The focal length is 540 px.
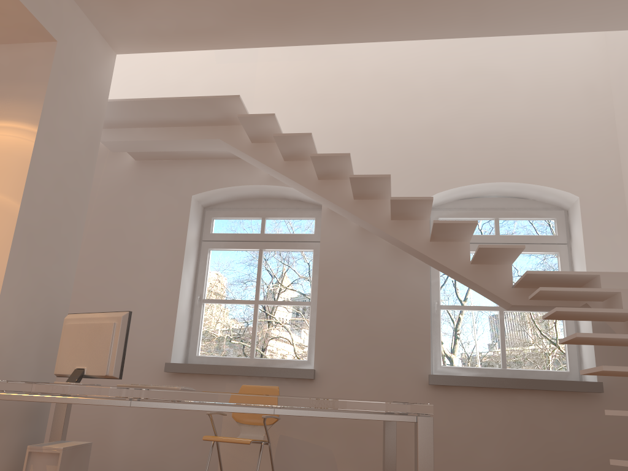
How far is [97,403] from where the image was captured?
263 cm

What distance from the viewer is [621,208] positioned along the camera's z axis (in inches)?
186

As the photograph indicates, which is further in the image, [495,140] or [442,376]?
[495,140]

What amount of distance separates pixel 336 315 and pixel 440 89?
2436 millimetres

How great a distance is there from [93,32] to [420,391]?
3847 mm

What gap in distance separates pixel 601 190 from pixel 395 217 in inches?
79.2

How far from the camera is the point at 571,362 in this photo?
472 centimetres

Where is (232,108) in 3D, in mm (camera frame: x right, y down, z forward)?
(-677, -1047, 4494)

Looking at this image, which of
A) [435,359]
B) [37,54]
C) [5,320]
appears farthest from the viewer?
[435,359]

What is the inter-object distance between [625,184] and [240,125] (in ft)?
11.2

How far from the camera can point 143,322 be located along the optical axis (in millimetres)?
5048

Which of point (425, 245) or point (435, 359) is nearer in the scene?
point (425, 245)

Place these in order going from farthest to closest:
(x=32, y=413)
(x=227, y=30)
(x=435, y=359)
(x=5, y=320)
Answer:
1. (x=435, y=359)
2. (x=227, y=30)
3. (x=32, y=413)
4. (x=5, y=320)

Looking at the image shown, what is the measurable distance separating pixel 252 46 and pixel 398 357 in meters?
2.82

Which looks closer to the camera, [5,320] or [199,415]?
[5,320]

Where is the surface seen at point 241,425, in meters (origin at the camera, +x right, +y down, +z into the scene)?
(-0.56, 1.46, 4.18)

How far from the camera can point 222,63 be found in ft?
19.0

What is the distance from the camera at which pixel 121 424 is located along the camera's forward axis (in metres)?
4.79

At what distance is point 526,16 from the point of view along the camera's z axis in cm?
381

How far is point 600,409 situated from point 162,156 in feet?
14.8

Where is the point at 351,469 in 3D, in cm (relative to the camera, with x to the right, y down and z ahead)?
(30, 190, 441)

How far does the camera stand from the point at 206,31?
415 centimetres

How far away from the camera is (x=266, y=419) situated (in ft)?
13.5
